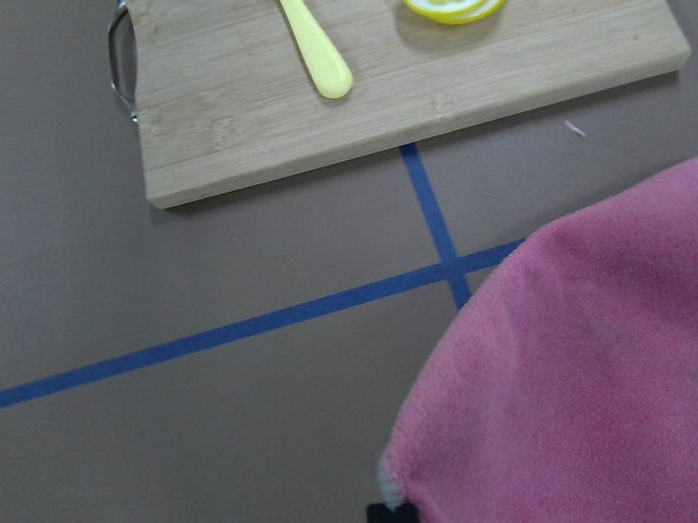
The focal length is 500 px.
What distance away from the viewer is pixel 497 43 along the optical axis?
0.988 ft

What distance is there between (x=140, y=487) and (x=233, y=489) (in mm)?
54

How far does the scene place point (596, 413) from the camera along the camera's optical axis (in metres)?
0.22

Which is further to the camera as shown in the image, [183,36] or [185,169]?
[183,36]

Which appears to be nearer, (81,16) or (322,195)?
(322,195)

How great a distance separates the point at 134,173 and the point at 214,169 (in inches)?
2.53

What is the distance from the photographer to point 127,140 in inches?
13.31

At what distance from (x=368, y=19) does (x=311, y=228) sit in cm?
13.8

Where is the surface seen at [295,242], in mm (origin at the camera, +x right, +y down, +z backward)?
(-33, -10, -302)

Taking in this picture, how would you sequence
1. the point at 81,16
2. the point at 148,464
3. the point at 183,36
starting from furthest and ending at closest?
1. the point at 81,16
2. the point at 183,36
3. the point at 148,464

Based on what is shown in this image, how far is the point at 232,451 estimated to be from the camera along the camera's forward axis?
0.28 m

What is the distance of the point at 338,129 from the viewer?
0.30m

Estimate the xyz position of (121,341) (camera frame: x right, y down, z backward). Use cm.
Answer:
(-13.6, 4.9, -30.1)

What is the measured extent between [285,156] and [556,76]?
0.16 metres

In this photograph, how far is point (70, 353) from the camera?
0.995 feet

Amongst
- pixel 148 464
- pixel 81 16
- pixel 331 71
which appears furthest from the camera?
pixel 81 16

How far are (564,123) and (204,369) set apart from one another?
0.837ft

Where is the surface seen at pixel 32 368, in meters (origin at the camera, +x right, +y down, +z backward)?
(-0.192, 0.066, -0.304)

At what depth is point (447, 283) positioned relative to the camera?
0.28 metres

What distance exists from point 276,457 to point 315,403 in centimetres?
3.5

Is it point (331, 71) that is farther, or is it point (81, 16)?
point (81, 16)

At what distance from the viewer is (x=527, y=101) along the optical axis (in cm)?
29.4

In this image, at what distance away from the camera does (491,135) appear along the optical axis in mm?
303
